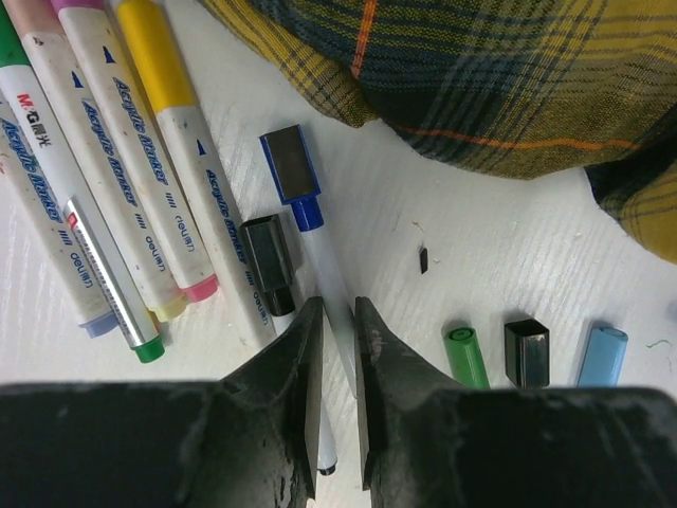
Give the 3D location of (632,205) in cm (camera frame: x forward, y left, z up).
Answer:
(11.0, -7.7, 1.3)

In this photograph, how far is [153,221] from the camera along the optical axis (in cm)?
13.1

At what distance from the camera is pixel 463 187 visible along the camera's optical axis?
0.145m

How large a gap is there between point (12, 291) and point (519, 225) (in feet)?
0.595

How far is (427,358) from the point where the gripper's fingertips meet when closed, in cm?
4.2

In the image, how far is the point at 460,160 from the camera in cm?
11.8

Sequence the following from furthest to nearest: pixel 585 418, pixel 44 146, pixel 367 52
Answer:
pixel 44 146, pixel 367 52, pixel 585 418

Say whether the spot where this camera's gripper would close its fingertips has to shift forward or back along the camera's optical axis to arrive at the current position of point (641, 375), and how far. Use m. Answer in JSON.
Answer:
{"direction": "forward", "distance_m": 0.021}

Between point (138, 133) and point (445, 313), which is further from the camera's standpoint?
point (445, 313)

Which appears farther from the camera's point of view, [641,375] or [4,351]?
[641,375]

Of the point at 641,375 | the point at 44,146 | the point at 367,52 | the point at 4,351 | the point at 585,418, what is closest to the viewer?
the point at 585,418

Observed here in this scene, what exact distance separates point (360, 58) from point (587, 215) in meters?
0.113

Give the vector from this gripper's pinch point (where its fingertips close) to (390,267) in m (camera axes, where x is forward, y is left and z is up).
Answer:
(0.001, -0.019, 0.014)

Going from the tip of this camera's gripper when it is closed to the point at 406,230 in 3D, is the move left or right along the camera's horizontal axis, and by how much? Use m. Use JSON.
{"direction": "right", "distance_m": 0.024}

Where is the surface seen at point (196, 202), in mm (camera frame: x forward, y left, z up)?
(130, 47, 16)

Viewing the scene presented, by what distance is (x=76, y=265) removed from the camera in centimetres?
13.2

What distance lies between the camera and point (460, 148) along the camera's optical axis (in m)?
0.112

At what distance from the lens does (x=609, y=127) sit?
107 mm

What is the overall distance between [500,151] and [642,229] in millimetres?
41

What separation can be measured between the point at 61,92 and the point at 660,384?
24.5cm

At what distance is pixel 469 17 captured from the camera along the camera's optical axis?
3.07 inches

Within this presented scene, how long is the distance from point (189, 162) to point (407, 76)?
0.241 ft

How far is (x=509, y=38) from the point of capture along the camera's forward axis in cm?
8.2

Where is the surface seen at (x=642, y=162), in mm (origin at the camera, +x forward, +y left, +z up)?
(116, -85, 26)

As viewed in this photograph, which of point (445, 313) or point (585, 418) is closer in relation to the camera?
point (585, 418)

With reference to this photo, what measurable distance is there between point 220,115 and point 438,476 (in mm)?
125

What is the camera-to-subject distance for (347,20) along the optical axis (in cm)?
7.7
